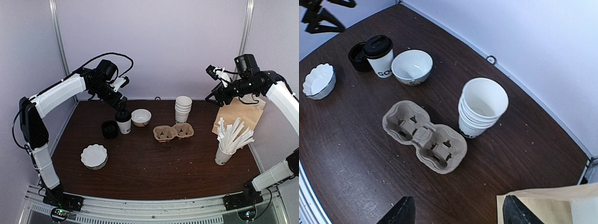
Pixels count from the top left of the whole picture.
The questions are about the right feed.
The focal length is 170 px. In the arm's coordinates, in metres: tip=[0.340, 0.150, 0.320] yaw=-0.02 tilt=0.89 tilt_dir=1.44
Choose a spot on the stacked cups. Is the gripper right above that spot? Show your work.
Stacked cups: at (483, 106)
Where the gripper would land: (441, 198)
Gap right in the image: about 0.081 m
Gap up in the image: about 0.188 m
Image right, in the arm's axes = (cos(yaw), sin(yaw)) = (cos(-0.02), sin(-0.02)) = (1.000, -0.020)
Image up, in the arm's axes = (-sin(yaw), cos(yaw)) = (0.020, 1.000)
Move = gap right * image right + gap up * image up = 0.081 * (1.000, -0.020) + 0.188 * (0.020, 1.000) = (0.085, 0.186) m
Goal = tip + move = (0.340, 0.150) + (0.085, 0.186) = (0.425, 0.336) m
Length of the move = sqrt(0.085^2 + 0.186^2) = 0.205 m
Lined up (within 0.02 m)? 0.205 >= 0.02, so no
